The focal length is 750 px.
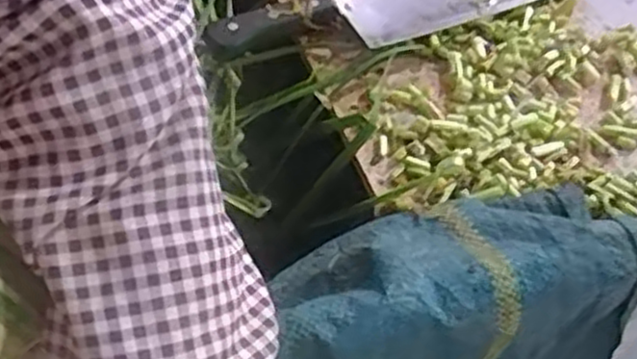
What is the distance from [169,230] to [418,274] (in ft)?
0.500

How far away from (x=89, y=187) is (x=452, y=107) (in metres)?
0.307

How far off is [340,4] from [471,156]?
157 millimetres

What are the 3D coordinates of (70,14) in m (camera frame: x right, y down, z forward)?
(-0.090, -0.059, 0.274)

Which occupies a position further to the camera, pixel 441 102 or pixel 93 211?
pixel 441 102

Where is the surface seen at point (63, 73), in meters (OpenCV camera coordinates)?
(-0.096, -0.039, 0.281)

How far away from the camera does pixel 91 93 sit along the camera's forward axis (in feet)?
0.945

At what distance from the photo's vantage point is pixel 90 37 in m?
0.277

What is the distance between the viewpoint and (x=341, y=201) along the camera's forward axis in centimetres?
52.0

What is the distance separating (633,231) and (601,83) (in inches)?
6.64

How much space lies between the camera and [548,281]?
0.402 meters

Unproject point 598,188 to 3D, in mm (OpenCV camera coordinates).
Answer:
(181, 7, 494)

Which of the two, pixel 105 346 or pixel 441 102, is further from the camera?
pixel 441 102

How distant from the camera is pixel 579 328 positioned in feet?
1.476

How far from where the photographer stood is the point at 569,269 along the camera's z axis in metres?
0.405

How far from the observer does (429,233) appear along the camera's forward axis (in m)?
0.427

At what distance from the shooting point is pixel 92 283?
0.935ft

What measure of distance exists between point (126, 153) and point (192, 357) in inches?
3.34

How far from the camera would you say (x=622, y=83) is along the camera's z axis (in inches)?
21.76
